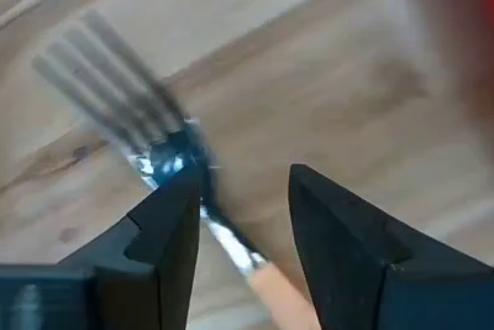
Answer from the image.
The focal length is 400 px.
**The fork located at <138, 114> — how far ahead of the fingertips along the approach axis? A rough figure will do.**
1 inch

